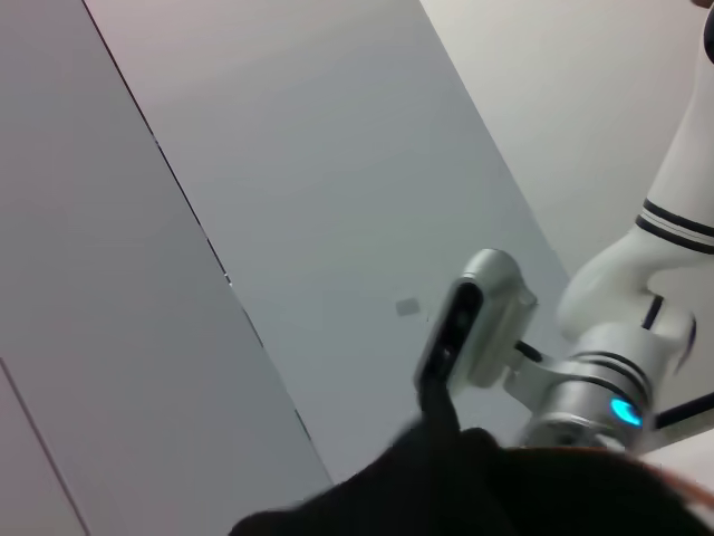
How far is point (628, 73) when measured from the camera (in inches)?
67.61

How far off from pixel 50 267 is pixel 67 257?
0.094 ft

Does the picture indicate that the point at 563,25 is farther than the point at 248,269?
Yes

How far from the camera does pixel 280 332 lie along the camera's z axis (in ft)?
3.028

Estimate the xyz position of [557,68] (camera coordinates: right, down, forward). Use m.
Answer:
(0.525, -0.513, 1.732)

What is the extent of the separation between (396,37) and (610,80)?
40.37 inches

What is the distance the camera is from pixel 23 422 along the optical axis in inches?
20.94

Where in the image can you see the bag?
(469, 491)

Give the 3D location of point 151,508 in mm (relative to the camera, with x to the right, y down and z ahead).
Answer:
(-177, 212, 614)

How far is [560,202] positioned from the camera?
1.749 m

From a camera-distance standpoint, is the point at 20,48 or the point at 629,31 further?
the point at 629,31

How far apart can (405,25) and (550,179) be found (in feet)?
3.140

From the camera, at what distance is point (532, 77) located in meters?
1.737

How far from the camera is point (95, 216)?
73.0 cm

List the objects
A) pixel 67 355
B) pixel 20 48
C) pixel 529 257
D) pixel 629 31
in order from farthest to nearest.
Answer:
pixel 629 31 > pixel 529 257 > pixel 20 48 > pixel 67 355

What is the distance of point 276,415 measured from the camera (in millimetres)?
883

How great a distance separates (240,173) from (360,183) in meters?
0.164

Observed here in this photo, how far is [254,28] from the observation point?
36.01 inches
